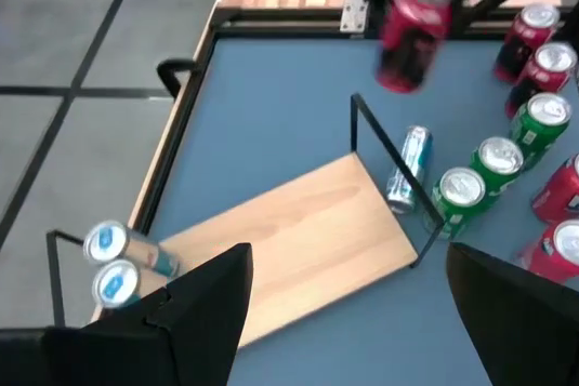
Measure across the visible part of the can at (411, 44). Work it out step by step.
True size ≈ 6.3 cm
Edge pixels: (381, 40), (436, 48)
Apparent size = √((436 - 381)² + (48 - 40)²) = 56 px
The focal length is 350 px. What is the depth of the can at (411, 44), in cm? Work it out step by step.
Distance = focal length × true size / apparent size = 350 × 6.3 / 56 = 39.4 cm
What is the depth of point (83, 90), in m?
1.846
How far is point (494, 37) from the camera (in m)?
0.688
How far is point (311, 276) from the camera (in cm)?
49.6
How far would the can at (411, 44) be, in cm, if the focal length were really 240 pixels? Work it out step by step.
Distance = focal length × true size / apparent size = 240 × 6.3 / 56 = 27.0 cm
